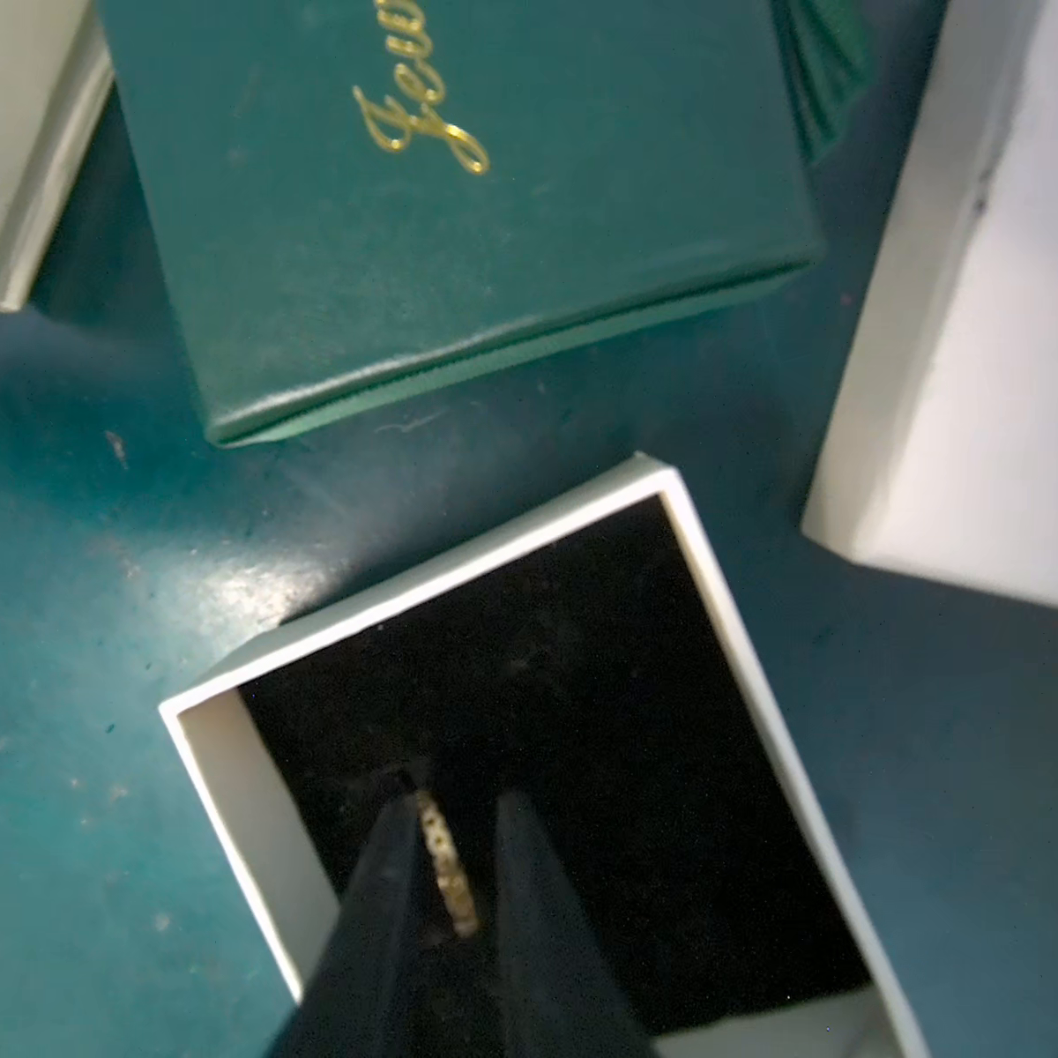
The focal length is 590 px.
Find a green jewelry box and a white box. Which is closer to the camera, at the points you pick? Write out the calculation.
Green jewelry box: pixel (448, 189), depth ≈ 7.8 cm
White box: pixel (283, 883), depth ≈ 9.9 cm
Depths: 7.8 < 9.9
Closer: green jewelry box
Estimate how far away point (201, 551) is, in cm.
12.9
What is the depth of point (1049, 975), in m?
0.102
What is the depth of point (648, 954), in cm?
9.9
